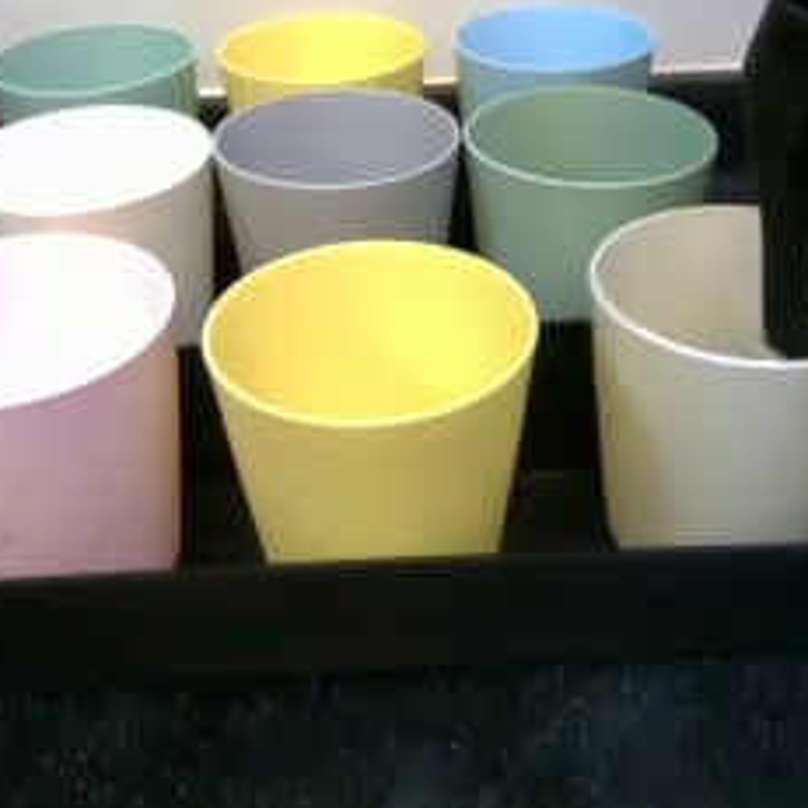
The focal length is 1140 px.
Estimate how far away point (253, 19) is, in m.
0.453
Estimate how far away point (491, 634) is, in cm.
28.0
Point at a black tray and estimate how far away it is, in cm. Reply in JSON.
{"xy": [379, 631], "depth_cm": 27.7}
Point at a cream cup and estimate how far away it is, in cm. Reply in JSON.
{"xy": [718, 428], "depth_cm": 25.2}
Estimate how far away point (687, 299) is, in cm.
30.1
